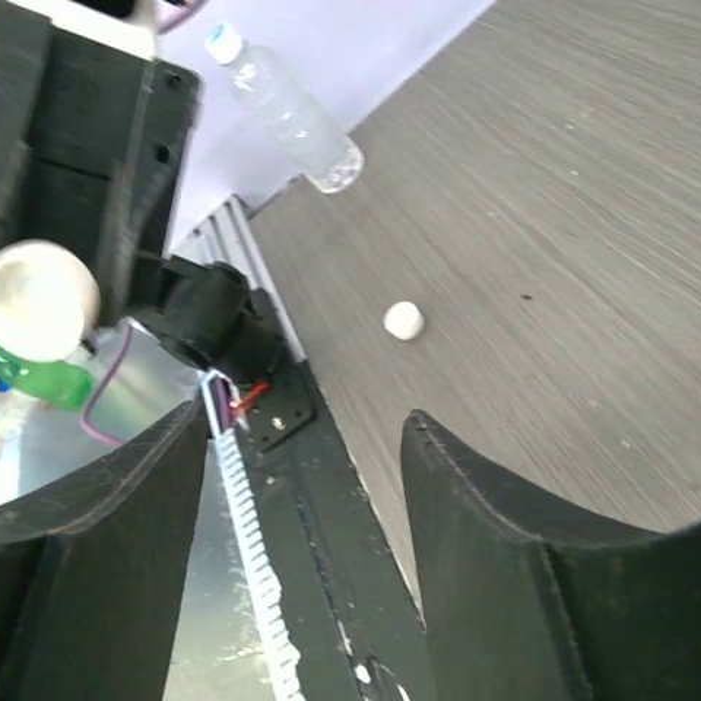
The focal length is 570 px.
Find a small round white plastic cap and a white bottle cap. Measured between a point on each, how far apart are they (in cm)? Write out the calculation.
Small round white plastic cap: pixel (405, 320), depth ≈ 49.0 cm
White bottle cap: pixel (224, 43), depth ≈ 52.3 cm
Difference across the image ≈ 30.4 cm
Depth difference = 52.3 - 49.0 = 3.3 cm
Distance = sqrt(difference across the image^2 + depth difference^2) = sqrt(30.4^2 + 3.3^2) = 30.6 cm
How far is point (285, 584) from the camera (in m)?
0.452
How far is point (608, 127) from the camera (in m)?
0.475
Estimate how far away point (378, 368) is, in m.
0.501
